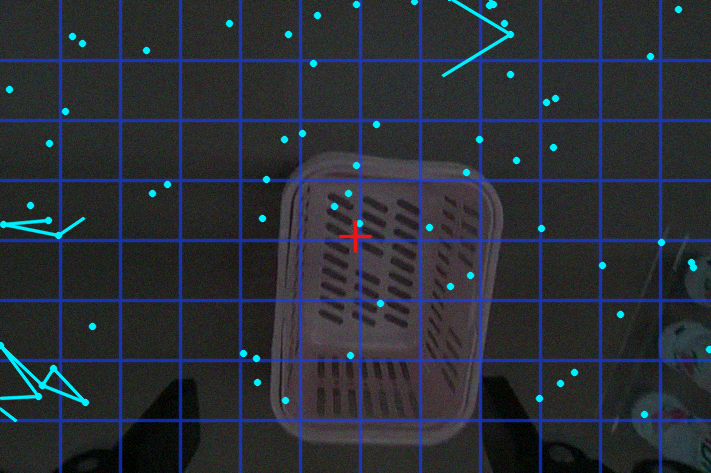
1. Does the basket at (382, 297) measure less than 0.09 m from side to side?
No
